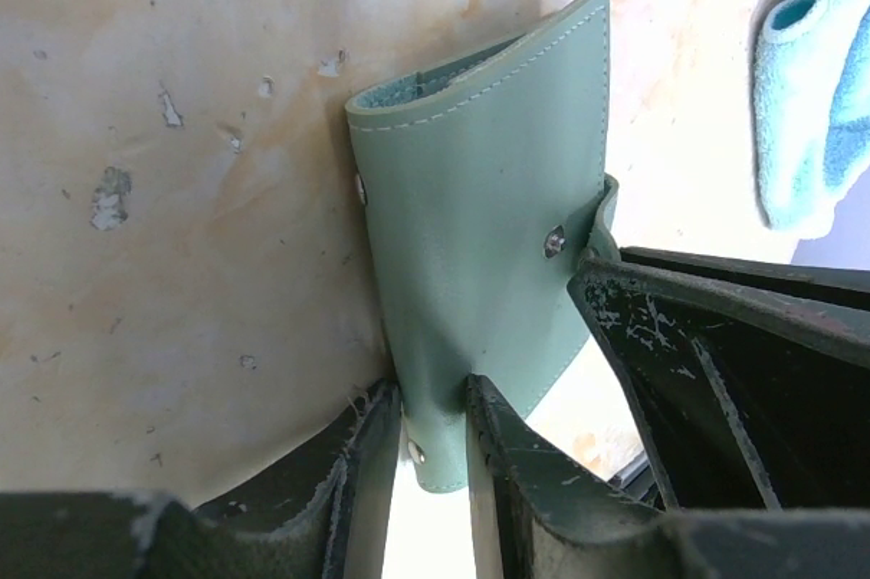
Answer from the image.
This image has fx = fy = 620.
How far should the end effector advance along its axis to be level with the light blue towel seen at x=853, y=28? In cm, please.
~21.7cm
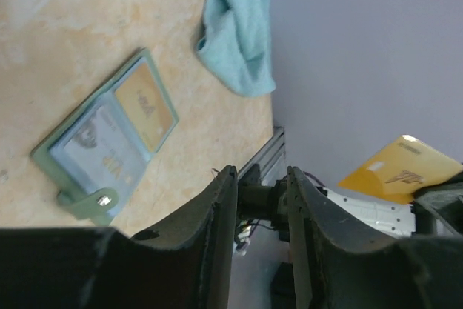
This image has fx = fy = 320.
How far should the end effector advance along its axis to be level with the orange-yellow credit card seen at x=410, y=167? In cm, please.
~3.4cm
